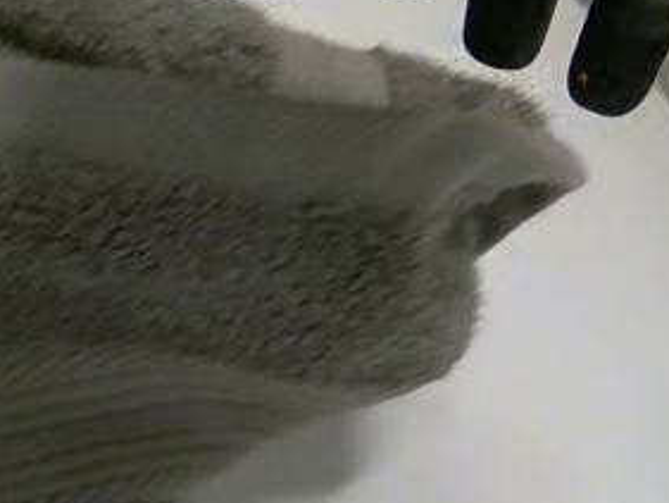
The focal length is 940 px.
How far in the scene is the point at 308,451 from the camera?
0.819ft

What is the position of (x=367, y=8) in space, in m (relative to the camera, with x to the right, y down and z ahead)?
(0.015, -0.116, 0.467)

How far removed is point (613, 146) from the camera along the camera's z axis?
56.0 cm

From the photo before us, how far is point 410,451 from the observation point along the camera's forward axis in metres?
0.276

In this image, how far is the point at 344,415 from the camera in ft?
0.877

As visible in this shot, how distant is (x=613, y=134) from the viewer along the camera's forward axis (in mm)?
573

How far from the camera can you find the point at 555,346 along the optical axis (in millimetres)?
367

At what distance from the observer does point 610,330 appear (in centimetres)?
40.4

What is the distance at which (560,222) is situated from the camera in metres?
0.443

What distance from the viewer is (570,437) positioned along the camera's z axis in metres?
0.333
